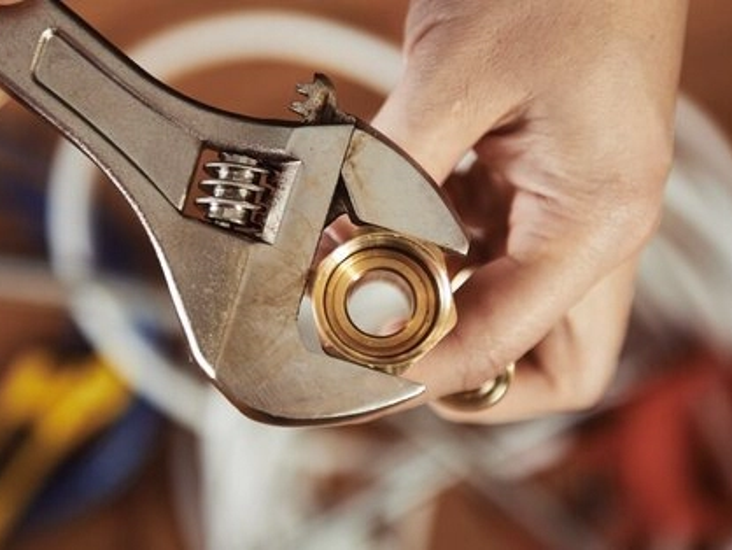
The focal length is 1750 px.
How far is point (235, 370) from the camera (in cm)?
33.9
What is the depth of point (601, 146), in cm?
38.7
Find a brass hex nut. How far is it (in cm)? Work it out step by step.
Location: (391, 268)
Endpoints: (314, 309), (450, 289)
Size in pixels = sqrt((450 - 314)**2 + (309 - 289)**2) = 137 px
Physical size ~ 2.7 cm
Distance = focal length * physical size / size in pixels = 1750 * 2.7 / 137 = 34.5 cm
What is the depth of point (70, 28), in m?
0.345
